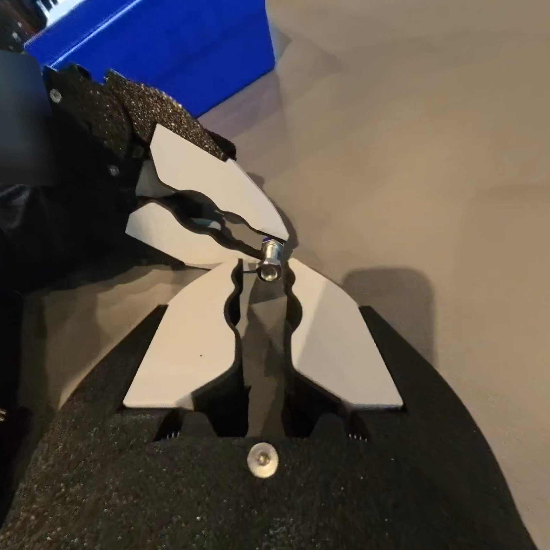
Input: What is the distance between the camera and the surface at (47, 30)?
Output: Approx. 0.328 m
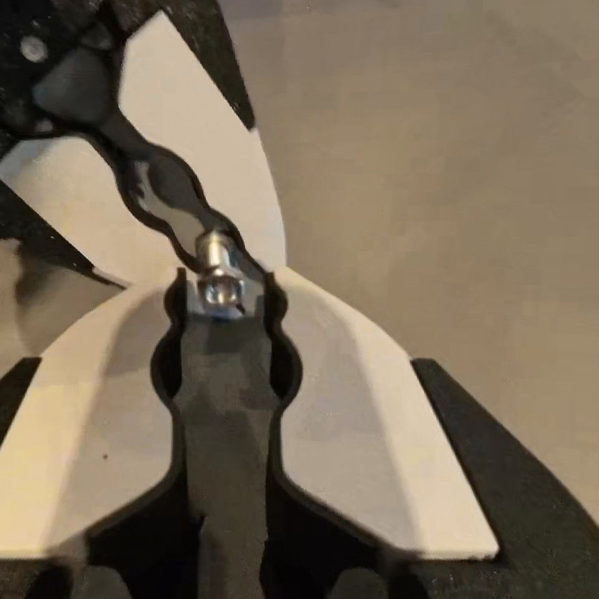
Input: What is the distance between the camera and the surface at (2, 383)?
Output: Approx. 0.080 m
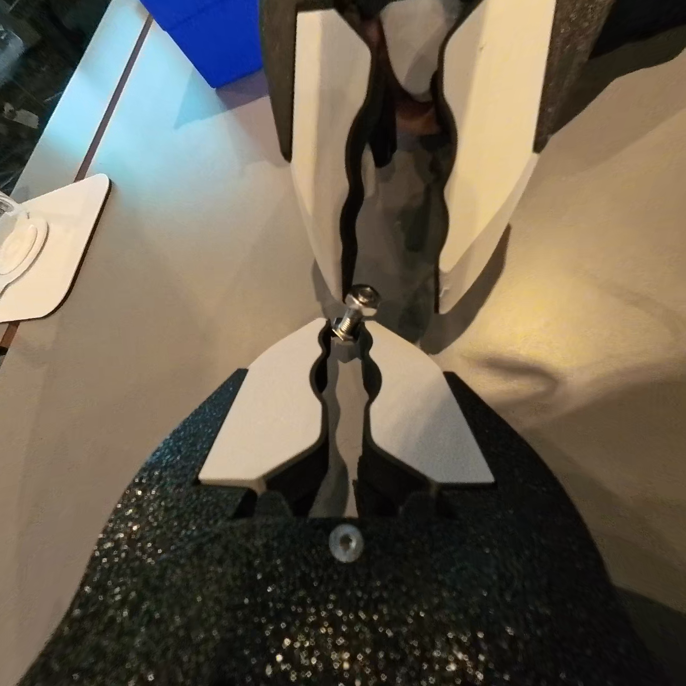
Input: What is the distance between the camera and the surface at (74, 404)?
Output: Approx. 0.215 m
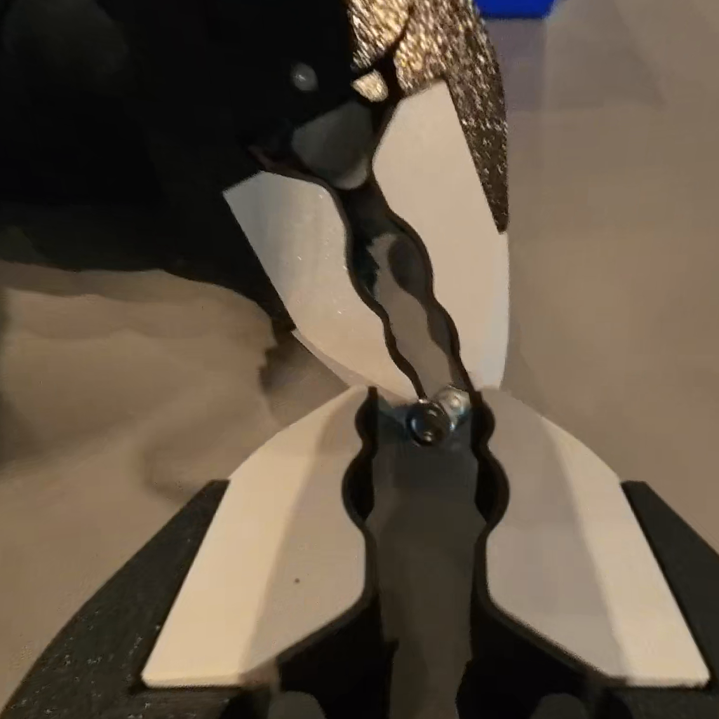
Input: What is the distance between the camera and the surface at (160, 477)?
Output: Approx. 0.172 m
